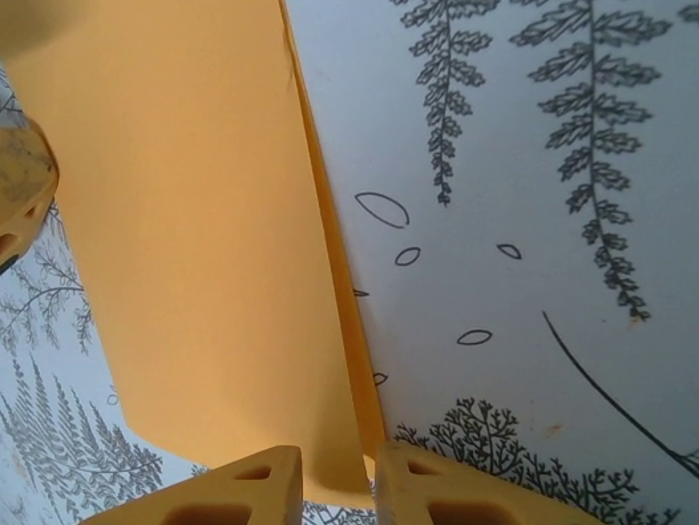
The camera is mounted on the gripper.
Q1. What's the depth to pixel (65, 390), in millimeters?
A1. 188 mm, roughly.

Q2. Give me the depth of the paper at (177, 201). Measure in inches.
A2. Maybe 4.3 in.

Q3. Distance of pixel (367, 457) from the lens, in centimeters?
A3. Pixel (367, 457) sits about 9.6 cm away.

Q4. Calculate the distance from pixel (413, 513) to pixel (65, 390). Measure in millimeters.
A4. Looks like 167 mm.

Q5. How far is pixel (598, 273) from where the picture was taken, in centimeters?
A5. About 6.4 cm.

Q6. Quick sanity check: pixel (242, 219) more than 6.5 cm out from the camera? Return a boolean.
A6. true

